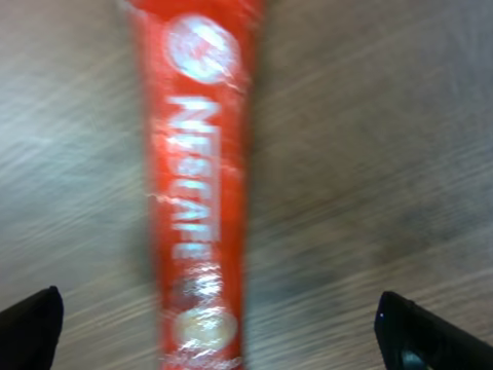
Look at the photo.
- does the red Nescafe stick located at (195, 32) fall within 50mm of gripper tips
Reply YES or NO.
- NO
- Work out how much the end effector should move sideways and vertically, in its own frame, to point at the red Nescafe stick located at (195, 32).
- 6mm to the left / 71mm up
